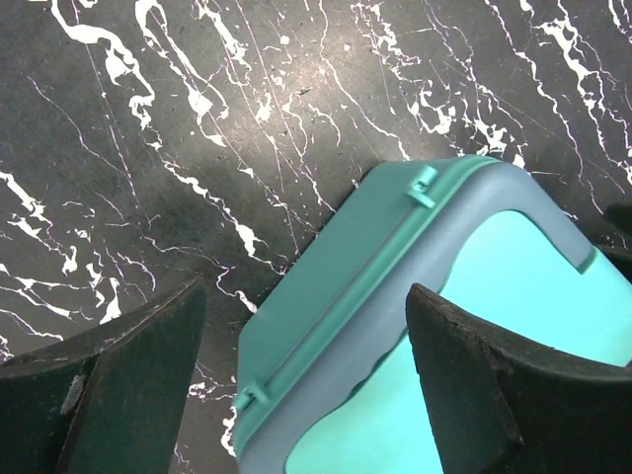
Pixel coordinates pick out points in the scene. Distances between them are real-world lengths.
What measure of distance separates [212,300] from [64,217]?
0.422ft

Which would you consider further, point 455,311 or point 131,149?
point 131,149

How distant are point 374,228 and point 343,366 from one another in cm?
8.2

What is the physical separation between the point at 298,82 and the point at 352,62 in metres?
0.05

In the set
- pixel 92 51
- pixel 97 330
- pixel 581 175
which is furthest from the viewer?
pixel 581 175

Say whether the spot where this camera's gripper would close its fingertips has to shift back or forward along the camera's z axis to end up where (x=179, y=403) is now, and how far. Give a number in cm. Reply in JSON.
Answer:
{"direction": "back", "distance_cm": 2.8}

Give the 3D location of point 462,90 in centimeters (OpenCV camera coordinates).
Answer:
(13.0, -12.6, 32.5)

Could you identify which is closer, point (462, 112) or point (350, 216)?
point (350, 216)

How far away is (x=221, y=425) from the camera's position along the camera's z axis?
349mm

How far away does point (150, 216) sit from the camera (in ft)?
0.99

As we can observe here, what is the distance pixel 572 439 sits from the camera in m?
0.06

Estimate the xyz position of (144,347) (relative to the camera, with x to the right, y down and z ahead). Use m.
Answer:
(-0.041, 0.027, 0.096)

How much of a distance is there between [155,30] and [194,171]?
0.10 meters

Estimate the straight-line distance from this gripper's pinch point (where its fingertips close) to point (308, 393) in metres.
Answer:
0.07

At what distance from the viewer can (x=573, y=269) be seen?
0.655 feet

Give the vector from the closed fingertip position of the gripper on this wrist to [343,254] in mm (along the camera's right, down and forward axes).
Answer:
(23, -10, 93)

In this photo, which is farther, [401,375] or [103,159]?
[103,159]

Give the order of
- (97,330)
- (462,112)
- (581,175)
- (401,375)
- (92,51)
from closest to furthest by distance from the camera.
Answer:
(97,330) → (401,375) → (92,51) → (462,112) → (581,175)

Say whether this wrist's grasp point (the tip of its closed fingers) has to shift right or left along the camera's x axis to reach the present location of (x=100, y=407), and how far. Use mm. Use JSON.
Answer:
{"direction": "left", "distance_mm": 40}

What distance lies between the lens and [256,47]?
11.40 inches

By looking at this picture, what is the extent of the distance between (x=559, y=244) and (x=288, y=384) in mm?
154

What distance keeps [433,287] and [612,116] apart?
0.31m

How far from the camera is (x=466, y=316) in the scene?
106mm

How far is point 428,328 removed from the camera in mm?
120

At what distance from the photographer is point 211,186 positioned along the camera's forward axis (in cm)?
30.4

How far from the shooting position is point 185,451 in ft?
1.14

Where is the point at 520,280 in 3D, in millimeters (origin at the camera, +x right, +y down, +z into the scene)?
(106, 21, 193)
